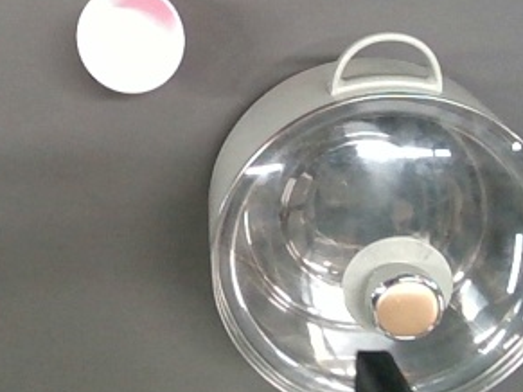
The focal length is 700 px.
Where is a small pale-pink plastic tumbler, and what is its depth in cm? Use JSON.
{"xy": [128, 36], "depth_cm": 55.1}
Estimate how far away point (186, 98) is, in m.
0.576
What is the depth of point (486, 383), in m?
0.491
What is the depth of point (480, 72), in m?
0.556
